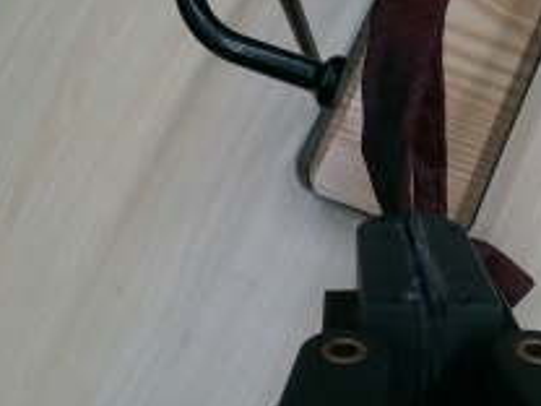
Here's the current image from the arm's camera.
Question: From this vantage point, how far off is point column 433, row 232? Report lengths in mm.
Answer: 108 mm

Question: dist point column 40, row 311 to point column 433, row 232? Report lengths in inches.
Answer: 12.1 in

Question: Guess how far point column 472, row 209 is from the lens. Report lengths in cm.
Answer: 29.2 cm

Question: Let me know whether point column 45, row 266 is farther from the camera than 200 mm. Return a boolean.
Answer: true

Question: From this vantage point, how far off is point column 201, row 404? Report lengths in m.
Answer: 0.319 m

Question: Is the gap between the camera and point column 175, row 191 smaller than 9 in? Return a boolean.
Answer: false

